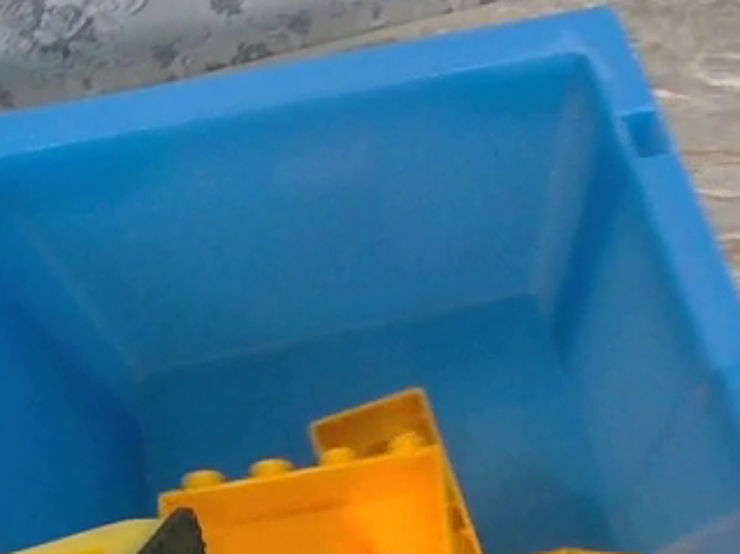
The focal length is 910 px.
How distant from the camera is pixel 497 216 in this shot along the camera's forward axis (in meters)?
0.244

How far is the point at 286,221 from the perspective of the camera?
0.747ft

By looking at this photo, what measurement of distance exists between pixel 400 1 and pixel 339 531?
23.4 cm

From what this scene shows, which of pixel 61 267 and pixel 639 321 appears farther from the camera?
pixel 61 267

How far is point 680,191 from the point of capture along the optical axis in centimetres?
17.6

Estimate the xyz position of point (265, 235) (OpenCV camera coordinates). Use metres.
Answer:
(-0.025, -0.011, 0.231)

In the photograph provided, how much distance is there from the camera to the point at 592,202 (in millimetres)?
210

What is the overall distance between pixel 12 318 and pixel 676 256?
135mm

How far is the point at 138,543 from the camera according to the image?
3.38 inches

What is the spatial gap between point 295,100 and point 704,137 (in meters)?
0.184

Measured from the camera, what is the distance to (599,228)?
0.210 m

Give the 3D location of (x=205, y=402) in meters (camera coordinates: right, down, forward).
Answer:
(-0.048, 0.037, 0.278)

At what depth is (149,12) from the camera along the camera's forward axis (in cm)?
33.7

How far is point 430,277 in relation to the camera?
0.265m

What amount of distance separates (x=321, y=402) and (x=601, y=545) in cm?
9.1

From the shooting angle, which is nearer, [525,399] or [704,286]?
[704,286]

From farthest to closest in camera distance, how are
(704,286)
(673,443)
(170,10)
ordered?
(170,10)
(673,443)
(704,286)

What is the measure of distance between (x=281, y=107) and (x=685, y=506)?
122mm

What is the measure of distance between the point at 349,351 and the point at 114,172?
0.347ft

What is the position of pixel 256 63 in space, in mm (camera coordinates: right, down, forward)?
(-45, -86, 370)

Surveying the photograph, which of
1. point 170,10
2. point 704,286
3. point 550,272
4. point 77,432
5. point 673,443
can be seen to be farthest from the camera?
point 170,10

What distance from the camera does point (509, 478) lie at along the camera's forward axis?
26.1 cm

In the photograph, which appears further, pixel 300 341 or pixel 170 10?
pixel 170 10
